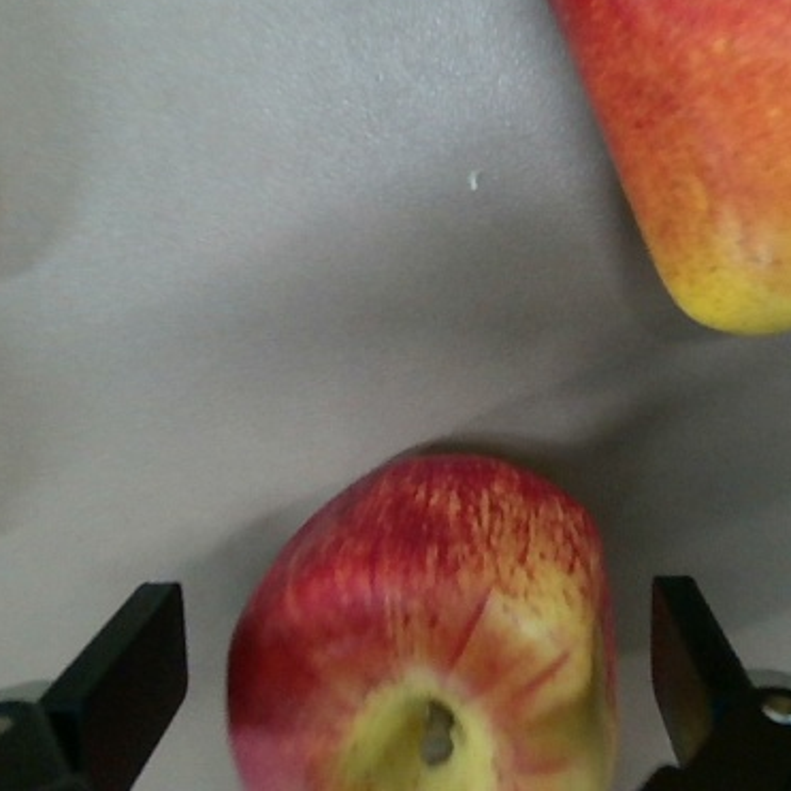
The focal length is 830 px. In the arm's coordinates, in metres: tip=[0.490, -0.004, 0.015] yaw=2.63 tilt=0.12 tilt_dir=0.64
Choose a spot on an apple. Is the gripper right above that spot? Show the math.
Apple: at (421, 632)
Spot straight below the gripper: (421, 600)
Offset right in the image ≈ 0.004 m
Offset up in the image ≈ 0.017 m (measured parallel to the ground, though from here the point appears below the landing spot)
Image right, in the arm's axes = (cos(yaw), sin(yaw)) = (cos(2.63), sin(2.63)) = (-0.872, 0.490)
Image up, in the arm's axes = (-sin(yaw), cos(yaw)) = (-0.490, -0.872)
Move = offset right * image right + offset up * image up = 0.004 * (-0.872, 0.490) + 0.017 * (-0.490, -0.872) = (-0.012, -0.013) m
Target = tip + move = (0.490, -0.004) + (-0.012, -0.013) = (0.478, -0.017) m
Length of the move = sqrt((-0.012)^2 + (-0.013)^2) = 0.018 m
Lined up (within 0.02 m)? 0.018 < 0.02, so yes
